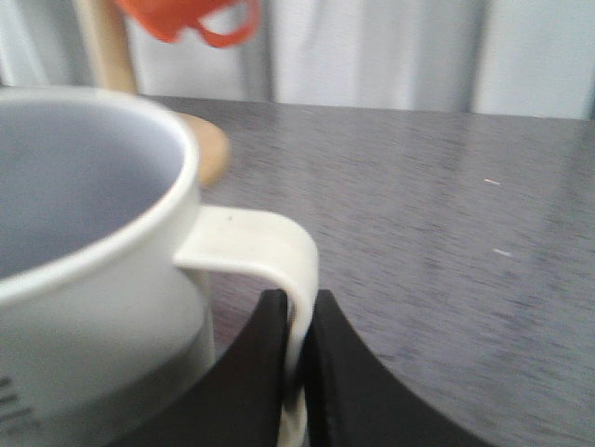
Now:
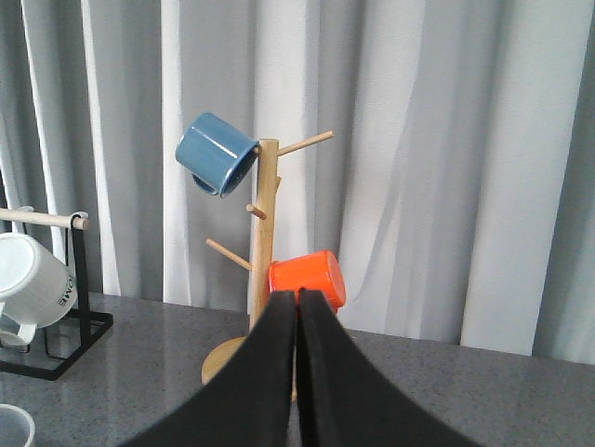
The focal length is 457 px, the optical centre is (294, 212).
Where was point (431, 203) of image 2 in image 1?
out of view
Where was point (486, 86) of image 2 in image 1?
out of view
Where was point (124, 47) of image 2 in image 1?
out of view
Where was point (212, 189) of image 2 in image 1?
out of view
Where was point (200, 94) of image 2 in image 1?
out of view
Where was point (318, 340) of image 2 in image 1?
on the gripper
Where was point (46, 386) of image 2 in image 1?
out of view
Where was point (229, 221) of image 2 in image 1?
out of view
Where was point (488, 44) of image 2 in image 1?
out of view
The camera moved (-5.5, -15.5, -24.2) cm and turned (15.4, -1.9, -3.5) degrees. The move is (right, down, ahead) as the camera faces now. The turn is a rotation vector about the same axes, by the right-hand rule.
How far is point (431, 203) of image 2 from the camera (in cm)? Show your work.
In image 1: out of view, so can't triangulate
Depth by eye ≈ 60.8 cm
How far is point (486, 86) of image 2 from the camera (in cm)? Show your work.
In image 1: out of view, so can't triangulate
Depth by eye ≈ 57.4 cm
